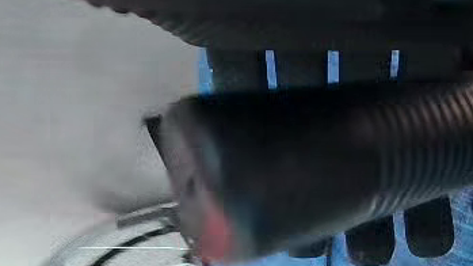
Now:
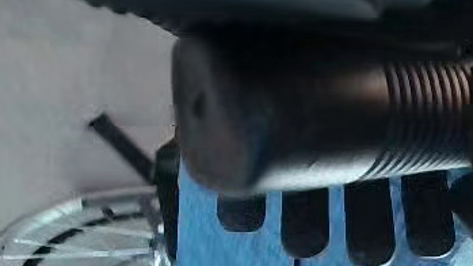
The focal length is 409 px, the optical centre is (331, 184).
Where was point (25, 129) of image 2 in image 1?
[56, 160]
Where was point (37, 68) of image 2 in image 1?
[61, 101]
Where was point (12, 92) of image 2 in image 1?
[41, 127]
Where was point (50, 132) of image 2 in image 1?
[80, 160]
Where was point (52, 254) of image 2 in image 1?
out of view
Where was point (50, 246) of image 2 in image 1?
out of view
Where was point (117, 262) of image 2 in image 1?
out of view
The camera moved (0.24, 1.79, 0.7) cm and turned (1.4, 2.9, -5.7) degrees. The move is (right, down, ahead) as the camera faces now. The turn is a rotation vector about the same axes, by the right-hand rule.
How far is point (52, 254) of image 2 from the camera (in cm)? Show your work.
In image 1: out of view, so can't triangulate
Depth by eye ≈ 66.4 cm
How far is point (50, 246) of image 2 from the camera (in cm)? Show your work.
In image 1: out of view, so can't triangulate
Depth by eye ≈ 68.0 cm
